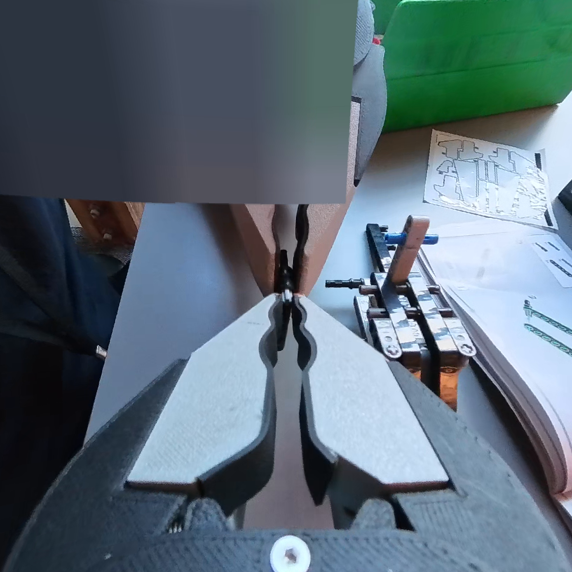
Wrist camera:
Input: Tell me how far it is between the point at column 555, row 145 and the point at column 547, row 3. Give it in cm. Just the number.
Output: 12.4
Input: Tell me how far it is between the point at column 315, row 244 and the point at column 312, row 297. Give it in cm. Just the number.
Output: 7.6
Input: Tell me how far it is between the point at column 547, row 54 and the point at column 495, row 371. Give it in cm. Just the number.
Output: 33.6
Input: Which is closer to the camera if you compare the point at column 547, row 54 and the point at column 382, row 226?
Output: point at column 382, row 226
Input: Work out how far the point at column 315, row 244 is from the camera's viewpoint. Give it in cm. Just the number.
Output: 15.7
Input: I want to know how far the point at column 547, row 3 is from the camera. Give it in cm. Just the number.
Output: 30.0
